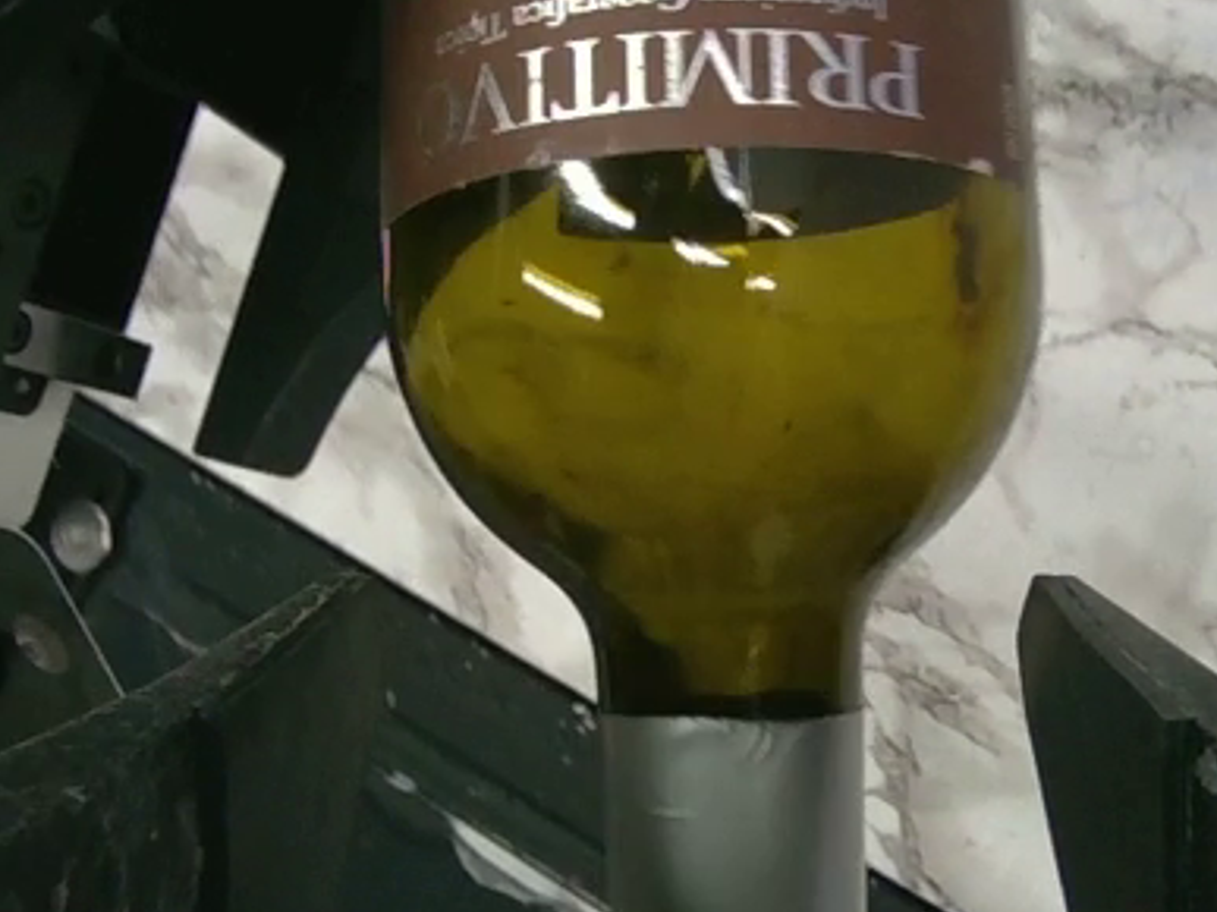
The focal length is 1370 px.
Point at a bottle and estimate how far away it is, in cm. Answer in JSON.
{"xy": [705, 42], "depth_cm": 12.5}
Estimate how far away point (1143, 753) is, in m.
0.102
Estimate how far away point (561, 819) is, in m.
0.490
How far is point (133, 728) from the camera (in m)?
0.099
